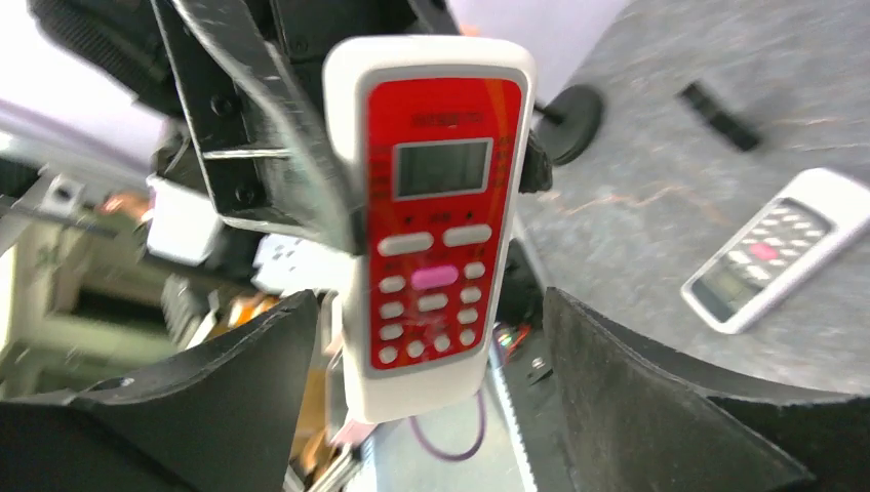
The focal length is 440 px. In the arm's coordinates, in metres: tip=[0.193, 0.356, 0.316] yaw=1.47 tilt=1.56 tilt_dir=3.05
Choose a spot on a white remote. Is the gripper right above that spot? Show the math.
White remote: pixel (814, 217)
Going straight down, the gripper lands at: (428, 298)
Gap right in the image ≈ 0.067 m
Gap up in the image ≈ 0.128 m
Image right, in the arm's axes = (cos(yaw), sin(yaw)) = (cos(1.47), sin(1.47)) = (0.101, 0.995)
Image up, in the arm's axes = (-sin(yaw), cos(yaw)) = (-0.995, 0.101)
Move = gap right × image right + gap up × image up = 0.067 × (0.101, 0.995) + 0.128 × (-0.995, 0.101) = (-0.121, 0.080) m
Goal = tip + move = (0.193, 0.356) + (-0.121, 0.080) = (0.072, 0.436) m
Distance to move = √((-0.121)² + 0.080²) = 0.145 m
Lined up (within 0.02 m)? 0.145 ≥ 0.02, so no
